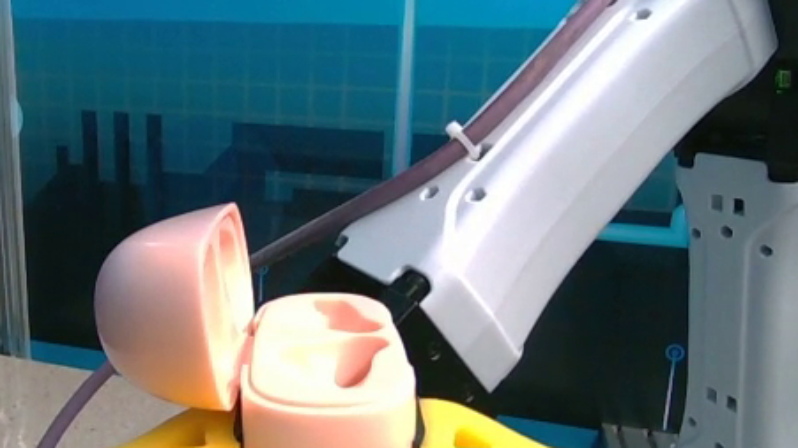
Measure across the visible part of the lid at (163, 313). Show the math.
Real span ≈ 2.0 cm
Edges: (96, 320), (254, 304)
Span in the image = √((254 - 96)² + (320 - 304)²) = 159 px
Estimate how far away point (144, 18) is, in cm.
78.2
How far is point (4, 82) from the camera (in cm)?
83.0
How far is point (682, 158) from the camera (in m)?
0.336
